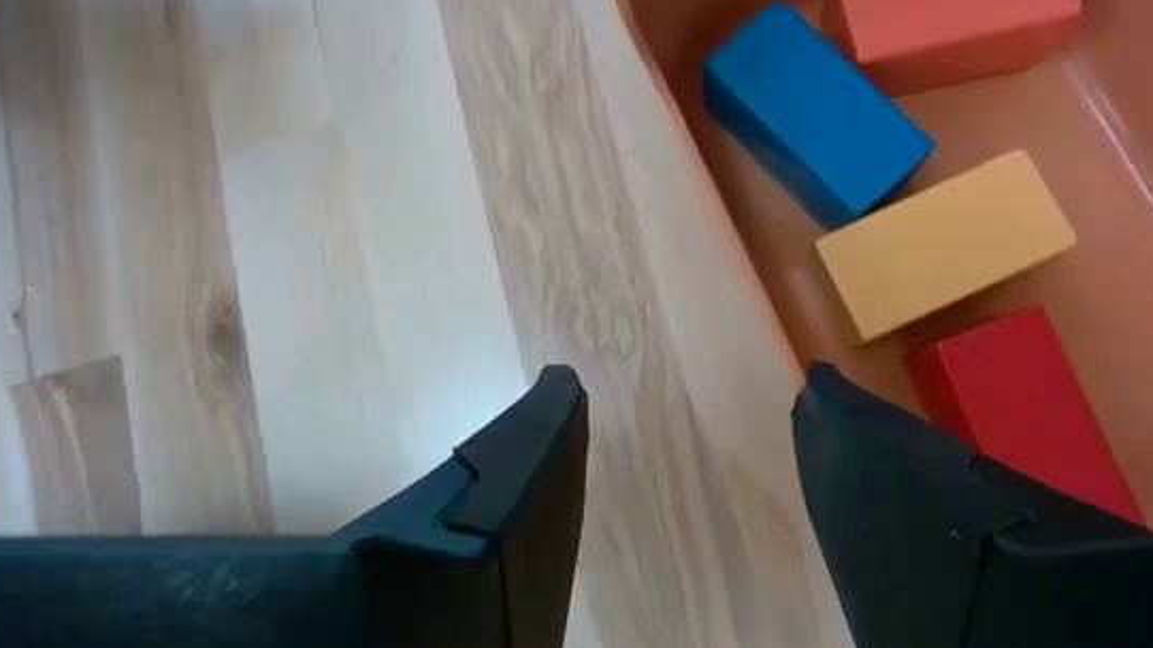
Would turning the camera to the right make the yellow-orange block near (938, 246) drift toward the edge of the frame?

no

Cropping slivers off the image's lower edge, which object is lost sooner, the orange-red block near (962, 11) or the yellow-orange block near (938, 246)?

the yellow-orange block

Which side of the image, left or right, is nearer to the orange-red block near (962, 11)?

right

